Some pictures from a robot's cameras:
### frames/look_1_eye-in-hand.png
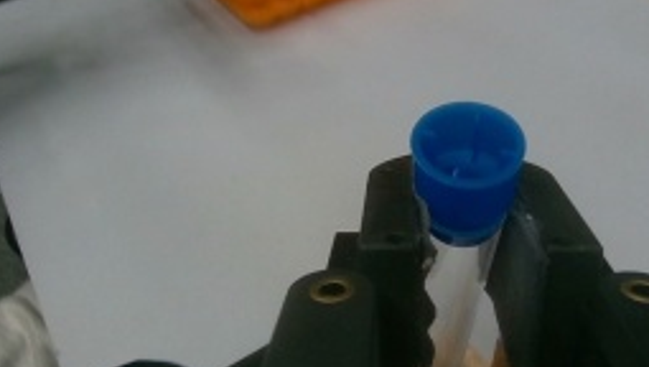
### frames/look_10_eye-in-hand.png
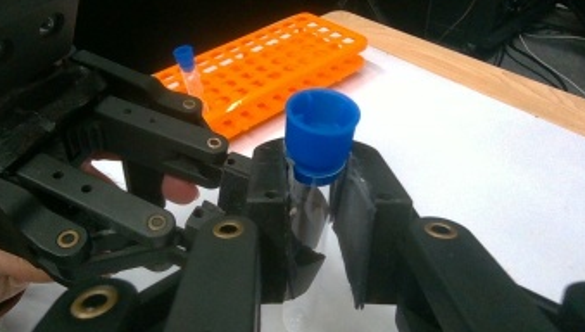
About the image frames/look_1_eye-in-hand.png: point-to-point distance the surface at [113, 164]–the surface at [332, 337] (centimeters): 35.3
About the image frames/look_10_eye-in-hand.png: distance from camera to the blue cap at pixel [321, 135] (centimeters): 7.6
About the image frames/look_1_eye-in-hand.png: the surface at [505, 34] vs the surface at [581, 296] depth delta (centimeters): 35.3
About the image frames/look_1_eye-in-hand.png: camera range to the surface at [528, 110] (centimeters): 36.3
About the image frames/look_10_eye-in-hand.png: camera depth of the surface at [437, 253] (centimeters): 6.5
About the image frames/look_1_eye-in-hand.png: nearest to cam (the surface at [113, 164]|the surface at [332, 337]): surface at [332, 337]
